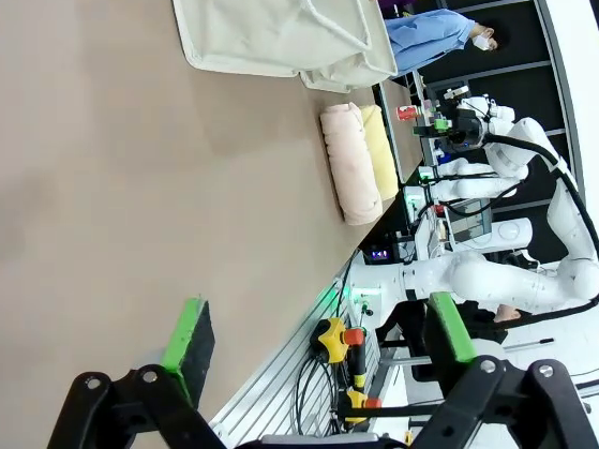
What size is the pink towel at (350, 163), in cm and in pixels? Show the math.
True size ≈ 21.2 cm
Endpoints: (337, 106), (365, 223)
Apparent size = sqrt((365 - 337)^2 + (223 - 106)^2) = 120 px
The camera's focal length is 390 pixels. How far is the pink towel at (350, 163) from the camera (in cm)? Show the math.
Distance = focal length * true size / apparent size = 390 * 21.2 / 120 = 68.9 cm
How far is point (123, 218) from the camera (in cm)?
26.7
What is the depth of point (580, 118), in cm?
327.2
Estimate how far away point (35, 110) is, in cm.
20.4
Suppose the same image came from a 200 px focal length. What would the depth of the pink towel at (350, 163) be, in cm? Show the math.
Distance = focal length * true size / apparent size = 200 * 21.2 / 120 = 35.3 cm
